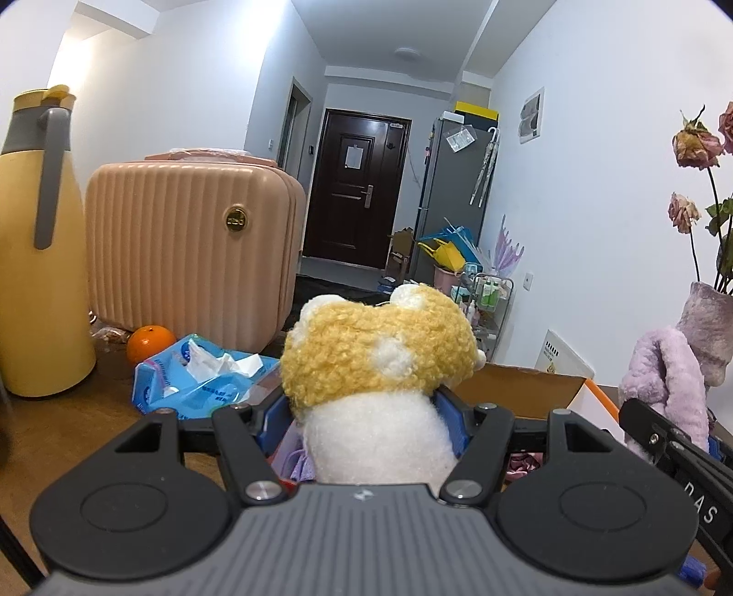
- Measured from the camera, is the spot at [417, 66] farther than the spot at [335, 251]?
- no
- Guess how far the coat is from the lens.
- not in the image
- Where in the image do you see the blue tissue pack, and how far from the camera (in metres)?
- [202, 376], 0.277 m
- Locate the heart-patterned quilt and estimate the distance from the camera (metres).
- not visible
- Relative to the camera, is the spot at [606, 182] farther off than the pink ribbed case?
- yes
